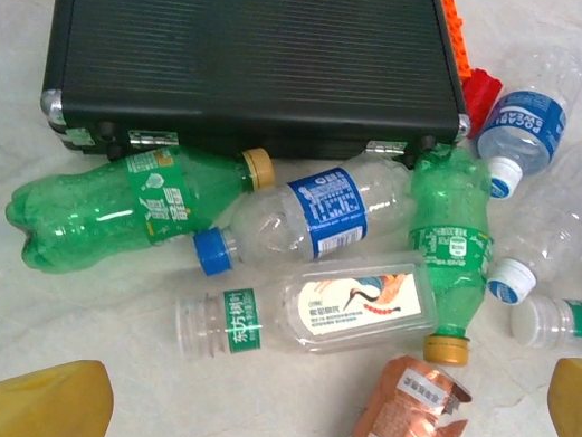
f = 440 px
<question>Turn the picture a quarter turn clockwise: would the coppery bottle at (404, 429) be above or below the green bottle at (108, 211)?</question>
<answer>below</answer>
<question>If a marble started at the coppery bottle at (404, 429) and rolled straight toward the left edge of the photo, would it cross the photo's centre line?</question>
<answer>yes</answer>
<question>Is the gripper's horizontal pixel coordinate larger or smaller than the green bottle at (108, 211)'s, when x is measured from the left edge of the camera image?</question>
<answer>larger</answer>
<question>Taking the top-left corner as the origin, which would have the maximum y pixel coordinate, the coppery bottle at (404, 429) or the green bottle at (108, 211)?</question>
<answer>the coppery bottle</answer>
